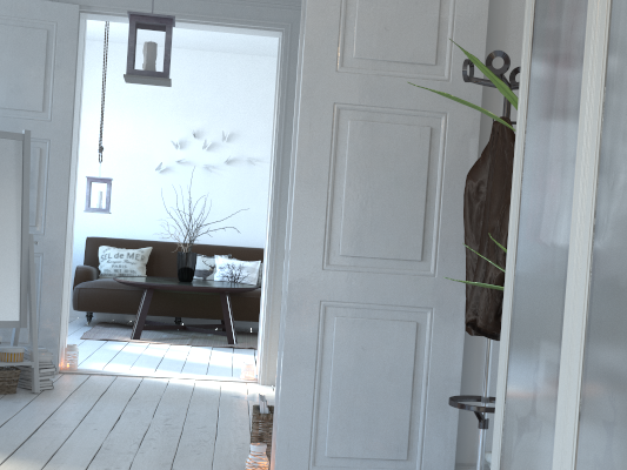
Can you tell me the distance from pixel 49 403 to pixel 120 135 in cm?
546

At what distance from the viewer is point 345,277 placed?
379cm

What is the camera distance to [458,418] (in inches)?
151

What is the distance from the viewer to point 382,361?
3.81m

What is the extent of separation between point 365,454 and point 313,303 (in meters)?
0.59

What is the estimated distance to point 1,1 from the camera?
21.7 ft

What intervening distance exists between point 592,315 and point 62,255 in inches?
151

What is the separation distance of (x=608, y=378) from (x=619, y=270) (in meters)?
0.40

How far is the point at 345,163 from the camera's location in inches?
150

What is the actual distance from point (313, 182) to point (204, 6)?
3350 millimetres

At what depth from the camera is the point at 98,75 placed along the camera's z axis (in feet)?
35.2

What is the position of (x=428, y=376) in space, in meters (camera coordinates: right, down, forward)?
(0.43, 0.52, 3.82)

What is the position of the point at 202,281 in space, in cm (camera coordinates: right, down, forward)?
(-103, 44, 983)

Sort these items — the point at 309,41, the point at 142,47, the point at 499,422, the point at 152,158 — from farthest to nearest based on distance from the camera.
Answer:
1. the point at 152,158
2. the point at 142,47
3. the point at 309,41
4. the point at 499,422

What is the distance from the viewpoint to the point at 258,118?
10.9m

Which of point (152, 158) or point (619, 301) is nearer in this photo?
point (619, 301)

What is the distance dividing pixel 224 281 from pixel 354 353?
6369 millimetres

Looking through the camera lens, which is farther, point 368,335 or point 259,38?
point 259,38

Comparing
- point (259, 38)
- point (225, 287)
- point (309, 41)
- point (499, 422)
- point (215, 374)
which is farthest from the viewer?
point (259, 38)

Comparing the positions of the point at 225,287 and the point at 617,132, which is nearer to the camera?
the point at 617,132

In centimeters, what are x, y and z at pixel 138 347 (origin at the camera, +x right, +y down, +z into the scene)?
(-142, 91, 851)

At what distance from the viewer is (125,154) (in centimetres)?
1075

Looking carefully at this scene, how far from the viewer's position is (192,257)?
9466 millimetres
